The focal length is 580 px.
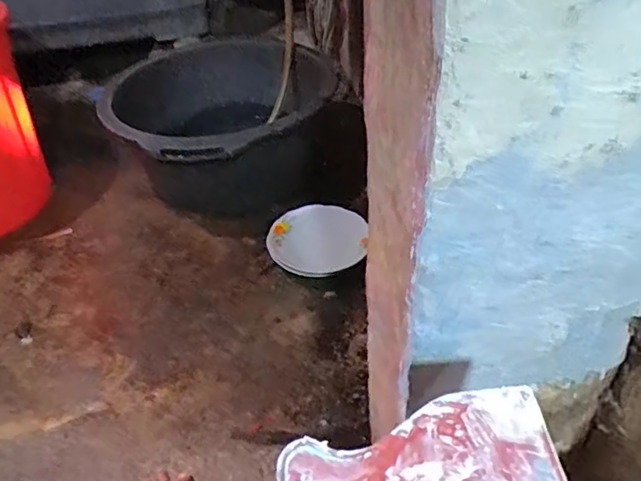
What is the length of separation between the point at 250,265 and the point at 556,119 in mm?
984

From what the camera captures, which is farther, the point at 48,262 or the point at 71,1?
the point at 48,262

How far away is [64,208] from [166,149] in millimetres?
258

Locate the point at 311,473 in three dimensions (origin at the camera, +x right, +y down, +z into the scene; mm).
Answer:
(-5, 121, 300)

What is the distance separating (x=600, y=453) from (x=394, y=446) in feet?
1.106

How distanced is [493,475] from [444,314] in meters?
0.132

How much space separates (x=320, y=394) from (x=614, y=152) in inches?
26.82

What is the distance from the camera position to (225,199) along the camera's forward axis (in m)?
1.281

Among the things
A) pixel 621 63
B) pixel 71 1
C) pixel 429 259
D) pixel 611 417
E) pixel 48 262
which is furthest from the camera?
pixel 48 262

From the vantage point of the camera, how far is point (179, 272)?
1237 mm

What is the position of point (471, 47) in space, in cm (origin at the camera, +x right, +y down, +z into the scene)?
(7.0, -8.9, 26.6)

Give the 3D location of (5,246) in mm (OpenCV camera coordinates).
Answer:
(-625, 12, 1142)

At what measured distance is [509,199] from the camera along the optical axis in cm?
33.3

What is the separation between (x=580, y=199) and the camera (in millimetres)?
336

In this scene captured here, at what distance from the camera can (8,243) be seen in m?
1.146

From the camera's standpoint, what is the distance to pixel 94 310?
3.735ft

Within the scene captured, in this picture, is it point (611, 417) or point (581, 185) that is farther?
point (611, 417)

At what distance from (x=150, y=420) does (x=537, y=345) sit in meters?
0.682

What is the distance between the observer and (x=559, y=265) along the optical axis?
37.5 cm

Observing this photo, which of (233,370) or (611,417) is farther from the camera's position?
(233,370)

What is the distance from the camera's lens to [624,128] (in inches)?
12.15

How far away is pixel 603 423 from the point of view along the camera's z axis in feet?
1.704

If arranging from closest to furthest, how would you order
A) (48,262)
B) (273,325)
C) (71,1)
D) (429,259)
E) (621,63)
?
(621,63), (429,259), (71,1), (273,325), (48,262)
